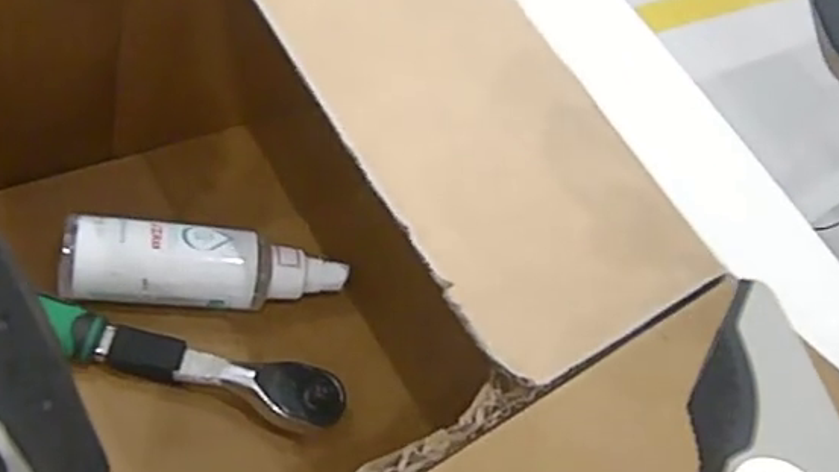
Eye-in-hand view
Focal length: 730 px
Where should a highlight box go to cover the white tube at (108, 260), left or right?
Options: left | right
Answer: left
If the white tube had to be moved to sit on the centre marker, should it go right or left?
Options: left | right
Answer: right
